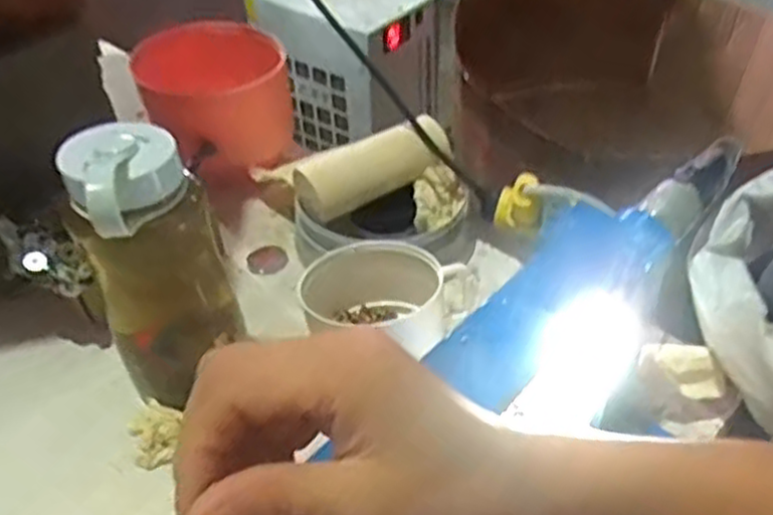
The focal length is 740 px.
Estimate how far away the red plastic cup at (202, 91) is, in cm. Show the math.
Edges: (140, 98), (292, 98)
Physical size ≈ 15.2 cm
Size in the image = 292 - 140 = 152 px
Depth = focal length · physical size / size in the image = 740 · 15.2 / 152 = 74.0 cm
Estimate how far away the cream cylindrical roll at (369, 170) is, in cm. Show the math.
Edges: (295, 198), (448, 142)
Physical size ≈ 15.0 cm
Size in the image = √((448 - 295)² + (198 - 142)²) = 163 px
Depth = focal length · physical size / size in the image = 740 · 15.0 / 163 = 68.1 cm
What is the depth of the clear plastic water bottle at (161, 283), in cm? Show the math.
Edges: (75, 133), (183, 408)
Physical size ≈ 20.1 cm
Size in the image = √((183 - 75)² + (408 - 133)²) = 295 px
Depth = focal length · physical size / size in the image = 740 · 20.1 / 295 = 50.4 cm
